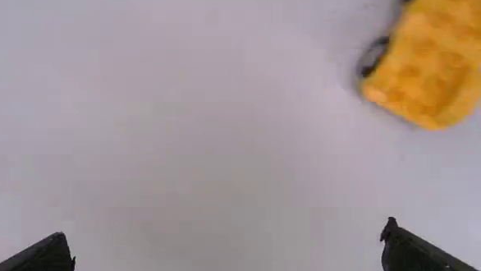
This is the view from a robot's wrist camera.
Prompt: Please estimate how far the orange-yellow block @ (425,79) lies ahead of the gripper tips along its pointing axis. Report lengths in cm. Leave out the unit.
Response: 10.5

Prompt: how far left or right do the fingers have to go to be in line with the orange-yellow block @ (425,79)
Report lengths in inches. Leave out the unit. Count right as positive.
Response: +4.4

